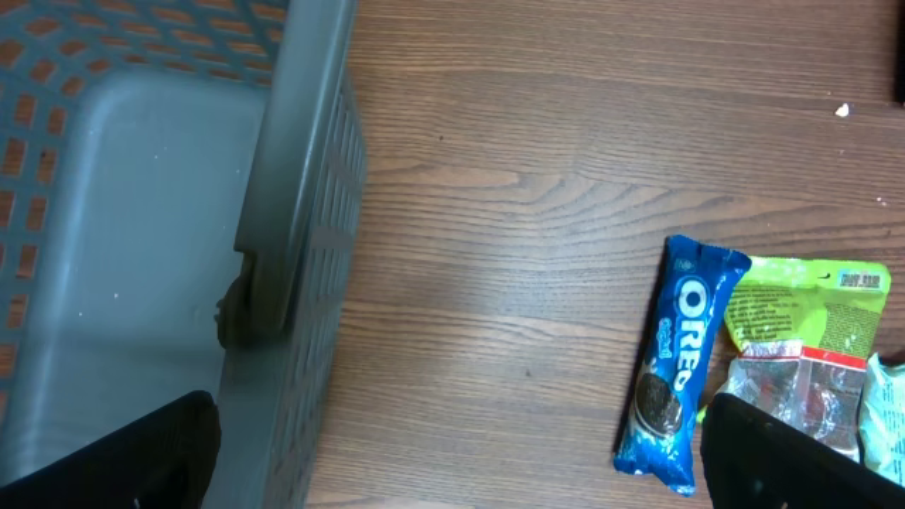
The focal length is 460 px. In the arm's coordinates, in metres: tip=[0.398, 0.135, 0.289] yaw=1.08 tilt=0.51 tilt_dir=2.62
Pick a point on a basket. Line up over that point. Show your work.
Basket: at (184, 143)
Where the gripper would land: (446, 313)
Error right in the picture ≈ -0.222 m
Error up in the picture ≈ 0.140 m
Picture right, in the arm's axes = (cos(yaw), sin(yaw)) = (cos(1.08), sin(1.08)) = (0.471, 0.882)
Picture up, in the arm's axes = (-sin(yaw), cos(yaw)) = (-0.882, 0.471)
Move = error right × picture right + error up × picture up = -0.222 × (0.471, 0.882) + 0.140 × (-0.882, 0.471) = (-0.228, -0.130) m
Goal = tip + move = (0.398, 0.135) + (-0.228, -0.130) = (0.170, 0.005) m
Distance to move = √((-0.228)² + (-0.130)²) = 0.262 m
Lined up before moving (within 0.02 m)? 0.262 ≥ 0.02, so no
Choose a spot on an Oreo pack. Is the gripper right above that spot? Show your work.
Oreo pack: at (704, 267)
Where the gripper would land: (446, 313)
Error right in the picture ≈ 0.205 m
Error up in the picture ≈ 0.040 m
Picture right, in the arm's axes = (cos(yaw), sin(yaw)) = (cos(1.08), sin(1.08)) = (0.471, 0.882)
Picture up, in the arm's axes = (-sin(yaw), cos(yaw)) = (-0.882, 0.471)
Move = error right × picture right + error up × picture up = 0.205 × (0.471, 0.882) + 0.040 × (-0.882, 0.471) = (0.061, 0.200) m
Goal = tip + move = (0.398, 0.135) + (0.061, 0.200) = (0.459, 0.335) m
Distance to move = √(0.061² + 0.200²) = 0.209 m
Lined up (within 0.02 m)? 0.209 ≥ 0.02, so no
